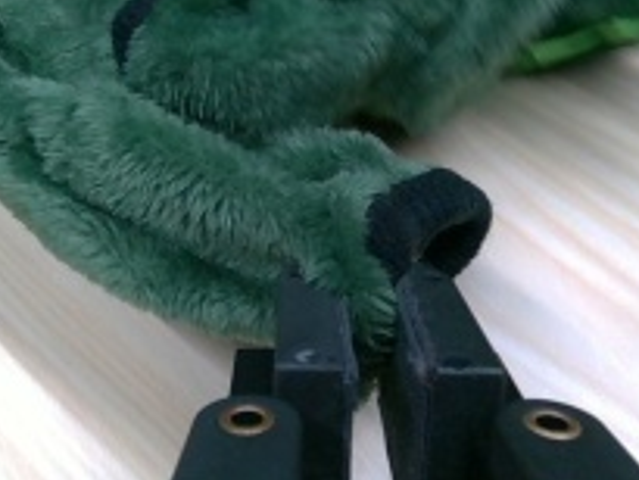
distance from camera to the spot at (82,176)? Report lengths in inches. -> Its depth is about 4.1 inches.
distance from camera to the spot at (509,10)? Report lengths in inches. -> Its depth is about 5.1 inches.
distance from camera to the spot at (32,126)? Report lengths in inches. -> Its depth is about 4.4 inches.
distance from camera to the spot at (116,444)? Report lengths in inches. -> Its depth is about 5.4 inches.
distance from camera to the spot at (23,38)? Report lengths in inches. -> Its depth is about 5.9 inches.
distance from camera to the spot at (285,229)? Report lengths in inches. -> Its depth is about 3.6 inches.
